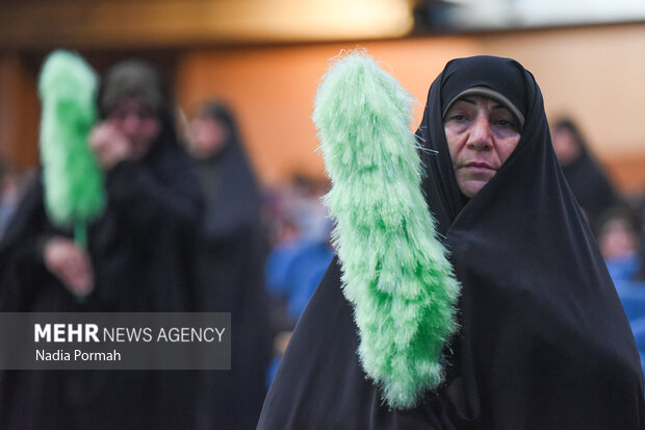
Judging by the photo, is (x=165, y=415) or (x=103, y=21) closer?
(x=165, y=415)

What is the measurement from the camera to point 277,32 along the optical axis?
2466 cm

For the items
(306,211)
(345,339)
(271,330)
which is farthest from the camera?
(306,211)

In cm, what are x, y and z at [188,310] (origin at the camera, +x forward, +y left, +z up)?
(677, 53, -38)

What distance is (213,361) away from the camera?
23.3ft

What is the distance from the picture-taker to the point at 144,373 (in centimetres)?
623

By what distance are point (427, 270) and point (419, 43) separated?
20646 millimetres

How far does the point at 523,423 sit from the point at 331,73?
84 centimetres

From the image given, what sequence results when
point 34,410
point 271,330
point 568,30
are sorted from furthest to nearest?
point 568,30
point 271,330
point 34,410

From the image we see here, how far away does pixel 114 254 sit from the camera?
21.2 feet

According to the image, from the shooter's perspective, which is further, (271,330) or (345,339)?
(271,330)

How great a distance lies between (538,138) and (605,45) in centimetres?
1940

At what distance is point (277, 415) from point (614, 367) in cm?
68

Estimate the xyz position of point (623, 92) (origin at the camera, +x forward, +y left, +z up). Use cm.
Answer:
(2273, -405, 165)

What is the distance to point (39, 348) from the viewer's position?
6.18 meters

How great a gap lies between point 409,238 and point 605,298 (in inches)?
16.9

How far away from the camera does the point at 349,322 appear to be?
11.2 feet

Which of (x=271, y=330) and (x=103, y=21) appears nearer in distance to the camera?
(x=271, y=330)

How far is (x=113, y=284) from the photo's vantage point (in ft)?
20.7

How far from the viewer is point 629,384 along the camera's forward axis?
3240 mm

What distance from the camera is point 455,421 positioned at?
3170mm

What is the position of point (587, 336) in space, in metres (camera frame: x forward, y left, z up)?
(3.20, -0.50, -0.23)

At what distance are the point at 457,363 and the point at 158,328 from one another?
328 centimetres
